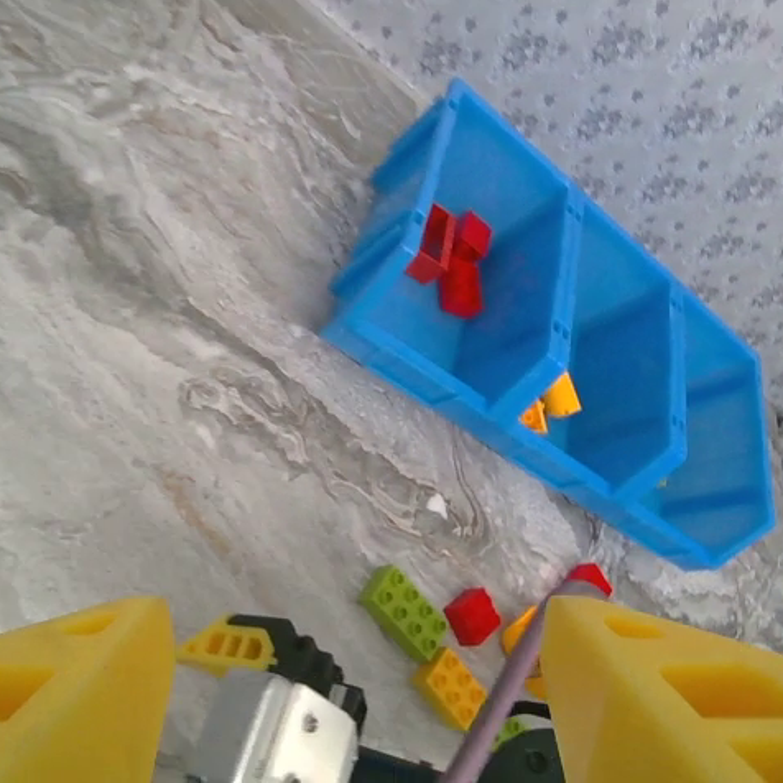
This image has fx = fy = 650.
Query: So in this frame, is the lime green brick @ <393, 601> off to the left or the right of the gripper?
Result: right
Query: Is the orange-yellow brick @ <451, 691> situated within 51 cm of the tips of the gripper's fingers, straight-line? True or false?
Result: true
